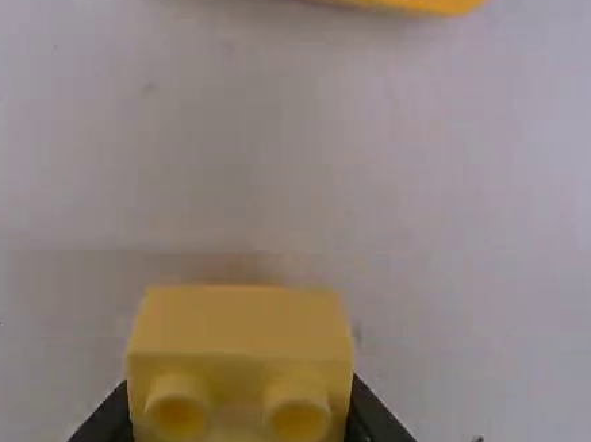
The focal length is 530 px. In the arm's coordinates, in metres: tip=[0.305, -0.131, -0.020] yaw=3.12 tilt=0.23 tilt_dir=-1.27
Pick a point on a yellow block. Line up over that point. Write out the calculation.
Yellow block: at (238, 342)
Going straight down, the gripper lands at: (238, 403)
Gap right in the image ≈ 0.001 m
Gap up in the image ≈ 0.019 m
Image right, in the arm's axes = (cos(yaw), sin(yaw)) = (cos(3.12), sin(3.12)) = (-1.000, 0.022)
Image up, in the arm's axes = (-sin(yaw), cos(yaw)) = (-0.022, -1.000)
Move = gap right * image right + gap up * image up = 0.001 * (-1.000, 0.022) + 0.019 * (-0.022, -1.000) = (-0.001, -0.019) m
New position = tip + move = (0.305, -0.131) + (-0.001, -0.019) = (0.304, -0.150) m
Length of the move = sqrt((-0.001)^2 + (-0.019)^2) = 0.019 m
Lined up to begin with (within 0.02 m)? 0.019 < 0.02, so yes
